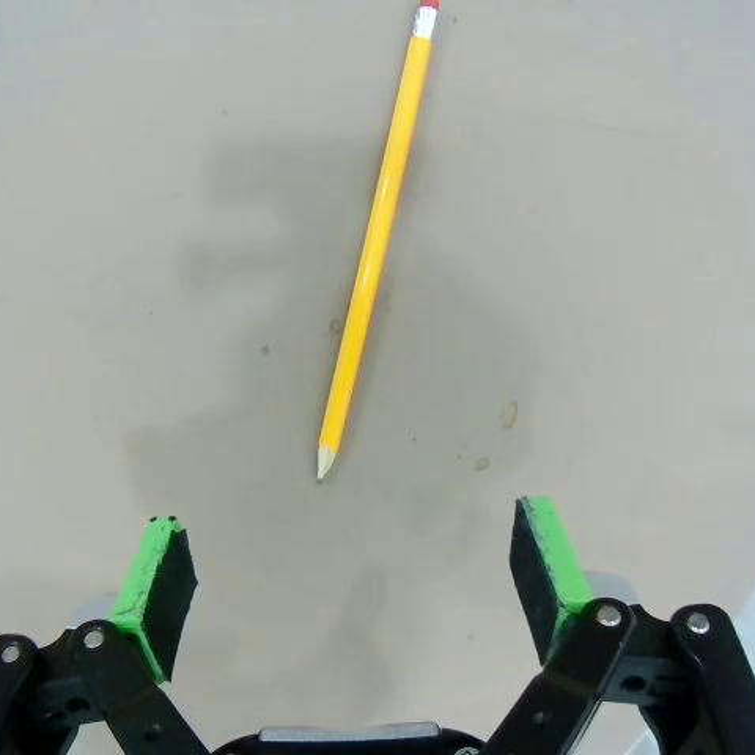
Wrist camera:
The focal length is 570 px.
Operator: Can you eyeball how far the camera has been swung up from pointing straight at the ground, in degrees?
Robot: 18°
